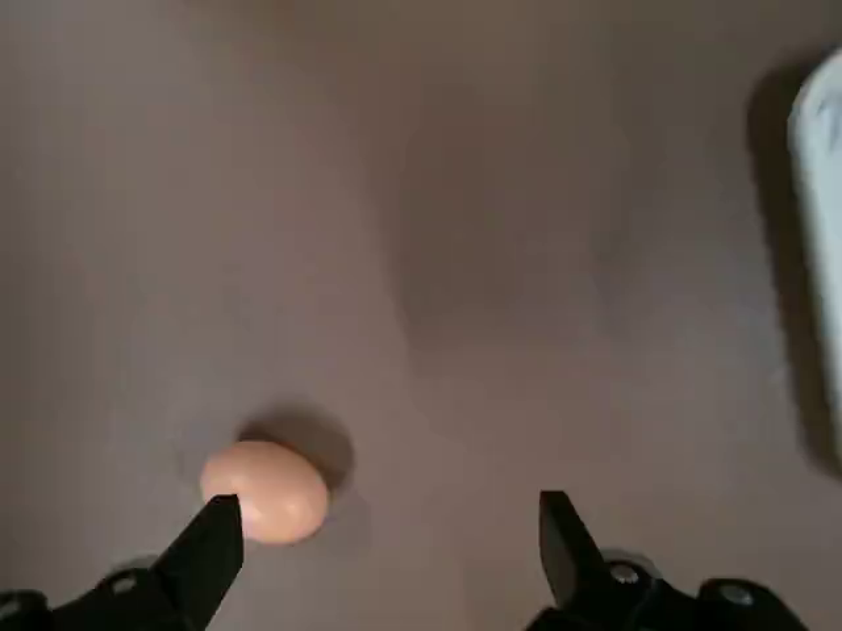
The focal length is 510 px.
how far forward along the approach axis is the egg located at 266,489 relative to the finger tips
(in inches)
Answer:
2.5 in
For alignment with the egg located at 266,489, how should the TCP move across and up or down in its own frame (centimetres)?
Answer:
Left by 6.0 cm; down by 2.8 cm
